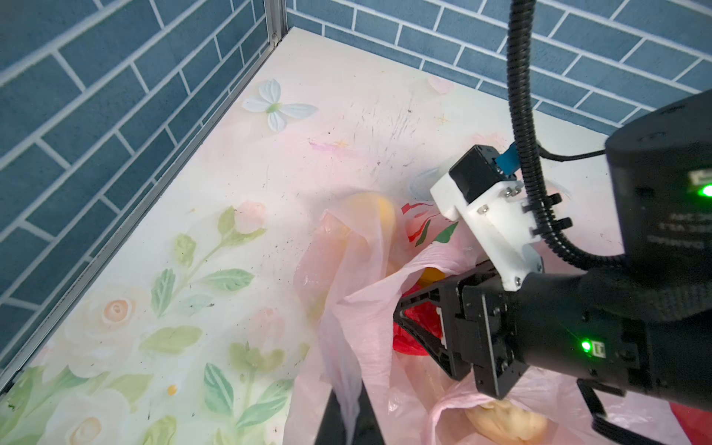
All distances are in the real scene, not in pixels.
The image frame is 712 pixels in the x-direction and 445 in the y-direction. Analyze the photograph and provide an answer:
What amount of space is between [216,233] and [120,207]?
149 mm

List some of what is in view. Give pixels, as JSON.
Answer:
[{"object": "red fruit", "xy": [422, 323]}]

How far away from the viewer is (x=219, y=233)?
1.009 feet

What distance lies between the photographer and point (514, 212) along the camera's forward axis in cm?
15.9

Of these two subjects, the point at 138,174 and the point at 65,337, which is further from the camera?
the point at 138,174

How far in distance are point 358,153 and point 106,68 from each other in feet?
1.00

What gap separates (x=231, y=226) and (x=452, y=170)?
26.0 cm

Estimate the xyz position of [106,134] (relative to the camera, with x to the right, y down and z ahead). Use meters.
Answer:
(-0.278, -0.120, 0.290)

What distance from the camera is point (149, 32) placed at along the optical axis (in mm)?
300

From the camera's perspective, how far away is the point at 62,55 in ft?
0.76

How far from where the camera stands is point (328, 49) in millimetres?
495

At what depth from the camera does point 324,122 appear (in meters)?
0.41

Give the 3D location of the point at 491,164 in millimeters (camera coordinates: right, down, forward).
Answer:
(93, -47, 159)

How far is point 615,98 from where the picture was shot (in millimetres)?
474

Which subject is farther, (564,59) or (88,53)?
(564,59)

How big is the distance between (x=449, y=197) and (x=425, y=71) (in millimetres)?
492

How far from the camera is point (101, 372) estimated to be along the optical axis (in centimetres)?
23.5

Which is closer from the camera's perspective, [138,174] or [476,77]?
[138,174]
